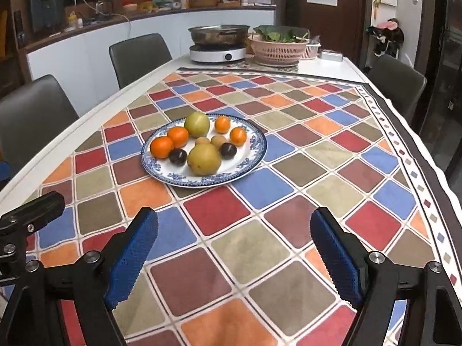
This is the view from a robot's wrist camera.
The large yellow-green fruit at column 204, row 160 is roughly five centimetres across.
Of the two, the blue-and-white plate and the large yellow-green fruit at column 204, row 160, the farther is the blue-and-white plate.
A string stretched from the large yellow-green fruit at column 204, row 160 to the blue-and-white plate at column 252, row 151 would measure nine centimetres.
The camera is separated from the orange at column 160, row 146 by thirty-six centimetres.
